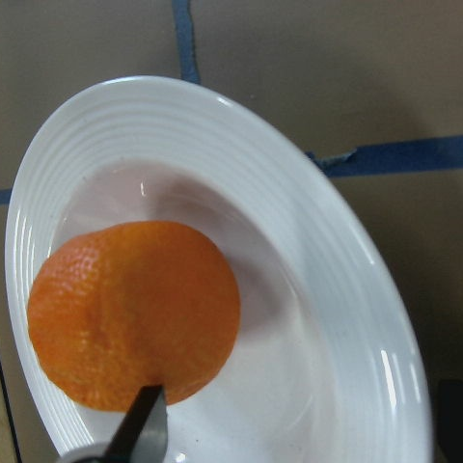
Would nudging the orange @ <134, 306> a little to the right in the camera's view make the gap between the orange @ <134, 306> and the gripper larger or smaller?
smaller

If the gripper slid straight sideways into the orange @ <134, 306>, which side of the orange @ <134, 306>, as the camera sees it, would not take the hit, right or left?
left

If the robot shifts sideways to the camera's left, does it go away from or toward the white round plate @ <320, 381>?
away from

